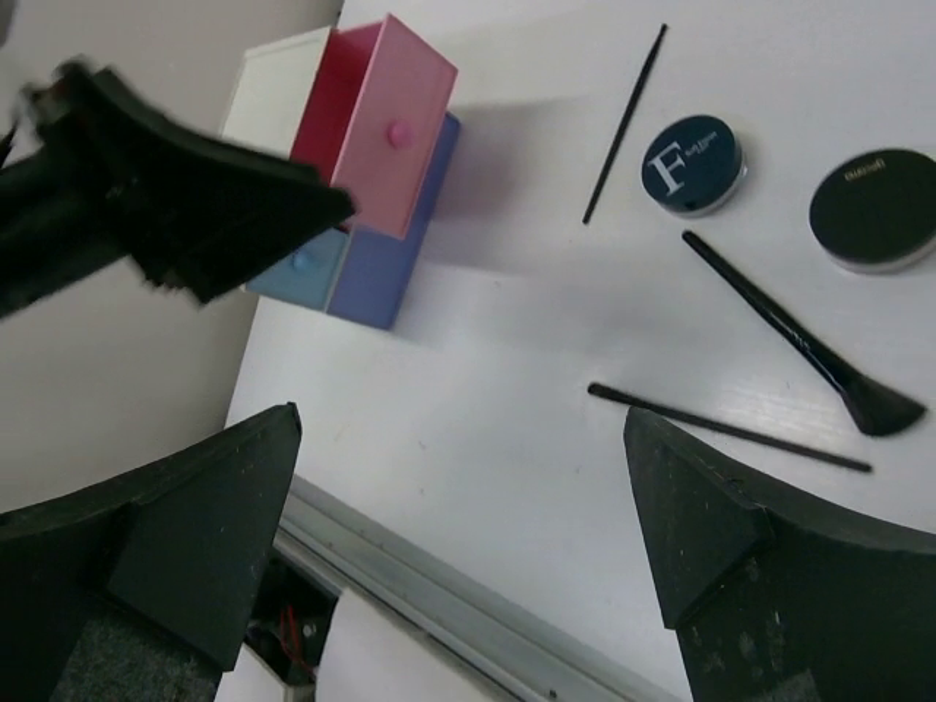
Prompt: Report the distance the brush at pixel (882, 413) lies ahead of the fingertips along the gripper's heading.
[A] 3.3 inches
[B] 1.9 inches
[C] 5.7 inches
Response: A

Prompt: Does the pink knob lie closer than 30 inches to the tips of the claw?
[A] Yes
[B] No
Response: A

Prompt: State whether the pink drawer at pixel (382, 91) appears left or right of the gripper.
[A] left
[B] right
Response: A

Prompt: Need depth of the pink drawer from the camera.
[A] 28.2 inches
[B] 10.0 inches
[C] 16.8 inches
[D] 5.9 inches
Response: C

Prompt: Determine if the compact at pixel (872, 211) is positioned left of the end effector.
[A] No
[B] Yes
Response: A

Prompt: How far is the compact at pixel (872, 211) from me, looking through this camera?
[A] 11.8 inches
[B] 23.7 inches
Response: A

